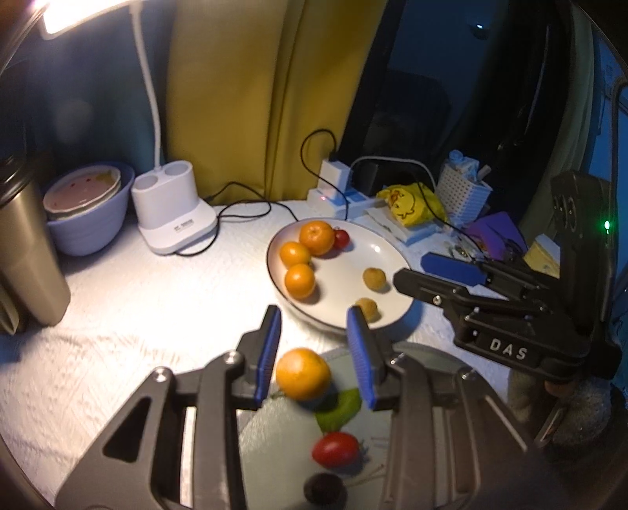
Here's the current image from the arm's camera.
the cherry tomato at 341,237 to the red tomato at 336,448 depth separation	19.2 cm.
the point at 260,93 to the green leaf at 341,409 depth separation	7.7 cm.
the point at 411,252 to the point at 373,442 depth separation	22.0 cm.
the point at 276,394 to the point at 397,373 depth separation	10.1 cm.
the point at 134,170 to the grey plate at 274,439 depth separation	10.2 cm.
the point at 413,310 distance to camera	27.9 cm.
dist the grey plate at 274,439 to the point at 397,373	13.7 cm.
